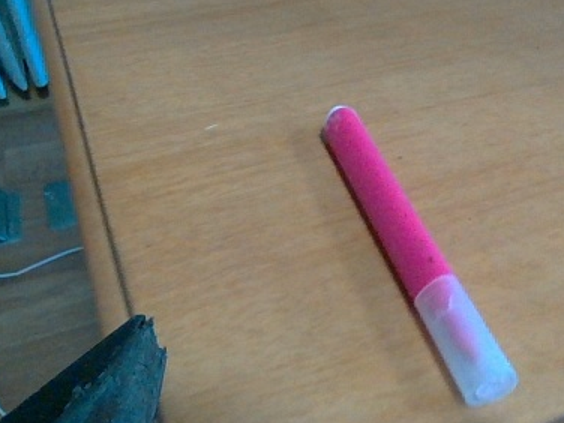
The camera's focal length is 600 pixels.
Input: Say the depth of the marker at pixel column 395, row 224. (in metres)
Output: Approximately 0.196 metres
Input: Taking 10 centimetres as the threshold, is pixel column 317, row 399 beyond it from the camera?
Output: Yep
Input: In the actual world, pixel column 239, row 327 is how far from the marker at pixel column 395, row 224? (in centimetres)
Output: Approximately 6.1 centimetres
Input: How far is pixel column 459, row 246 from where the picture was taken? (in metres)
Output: Approximately 0.204 metres
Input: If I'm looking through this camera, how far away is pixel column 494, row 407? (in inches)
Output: Approximately 6.3 inches
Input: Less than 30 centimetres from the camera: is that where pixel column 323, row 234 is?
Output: Yep
